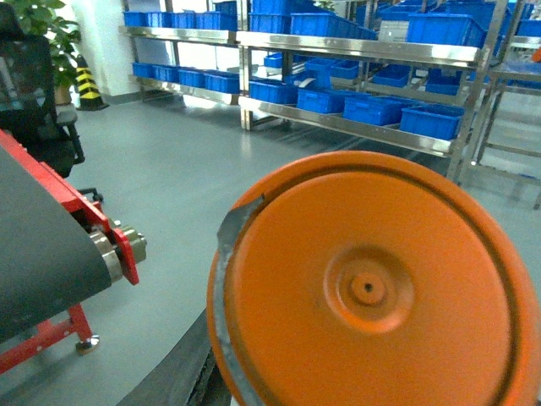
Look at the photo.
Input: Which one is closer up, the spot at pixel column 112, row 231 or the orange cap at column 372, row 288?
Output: The orange cap at column 372, row 288
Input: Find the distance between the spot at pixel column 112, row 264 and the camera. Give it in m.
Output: About 0.501 metres
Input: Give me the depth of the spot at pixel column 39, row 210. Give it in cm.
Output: About 55.3 centimetres
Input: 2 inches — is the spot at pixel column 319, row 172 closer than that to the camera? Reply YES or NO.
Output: NO
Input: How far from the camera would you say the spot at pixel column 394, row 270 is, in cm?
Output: About 7.4 centimetres
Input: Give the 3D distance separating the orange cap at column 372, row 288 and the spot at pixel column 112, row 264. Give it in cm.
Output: About 50.5 centimetres
